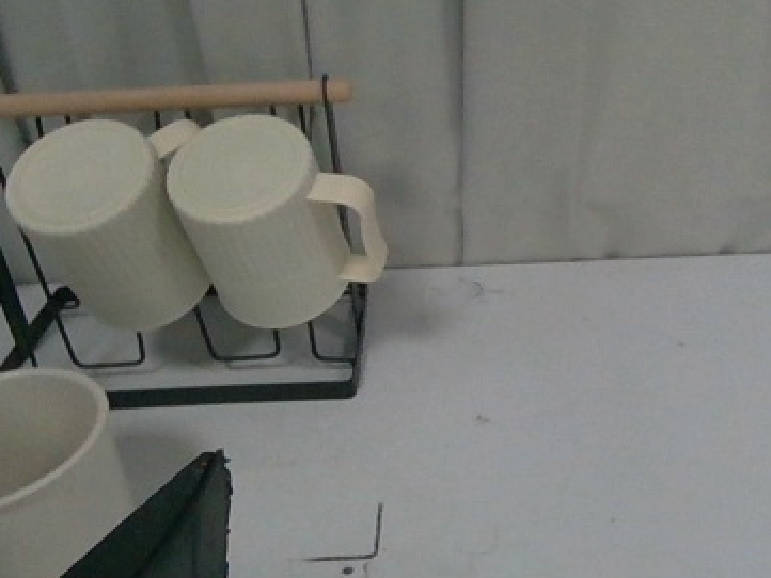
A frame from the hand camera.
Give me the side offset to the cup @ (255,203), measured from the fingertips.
116 millimetres to the left
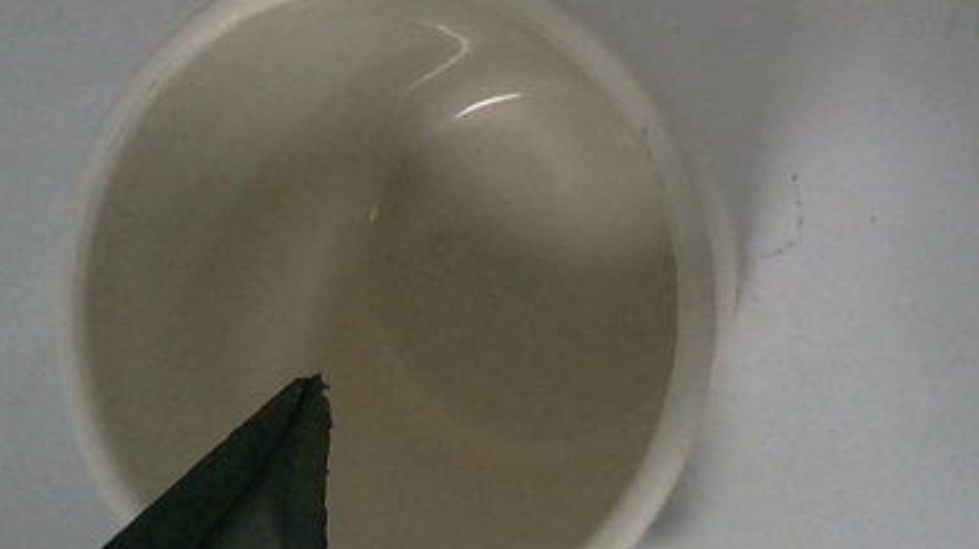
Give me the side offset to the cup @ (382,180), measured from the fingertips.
61 millimetres to the left
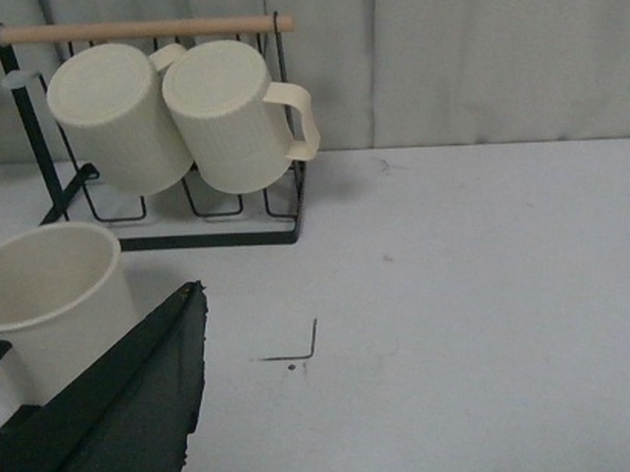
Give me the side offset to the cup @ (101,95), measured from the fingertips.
203 millimetres to the left
